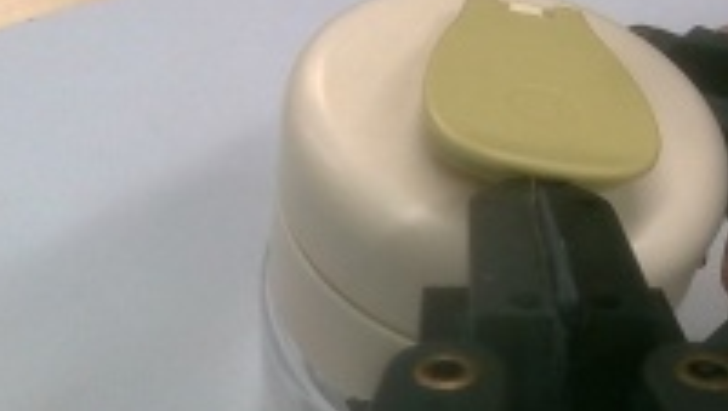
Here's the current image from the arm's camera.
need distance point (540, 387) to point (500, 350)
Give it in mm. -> 5
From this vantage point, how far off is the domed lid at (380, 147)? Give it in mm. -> 101
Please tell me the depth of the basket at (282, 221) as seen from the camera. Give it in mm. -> not found
